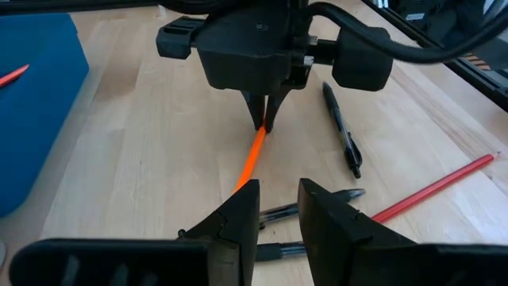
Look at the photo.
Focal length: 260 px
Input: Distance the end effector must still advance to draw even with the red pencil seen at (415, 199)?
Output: 8.6 centimeters
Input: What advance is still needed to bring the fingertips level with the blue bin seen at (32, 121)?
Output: 12.1 centimeters
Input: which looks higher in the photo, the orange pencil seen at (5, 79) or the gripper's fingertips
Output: the orange pencil seen at (5, 79)
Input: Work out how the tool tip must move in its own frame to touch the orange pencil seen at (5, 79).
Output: 32.7 centimeters left, 2.3 centimeters up and 23.3 centimeters forward
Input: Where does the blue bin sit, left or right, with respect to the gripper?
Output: left
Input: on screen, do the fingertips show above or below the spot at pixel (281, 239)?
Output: above
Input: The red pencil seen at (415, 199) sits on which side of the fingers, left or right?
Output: right
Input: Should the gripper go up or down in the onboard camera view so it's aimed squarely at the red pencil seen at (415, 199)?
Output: down
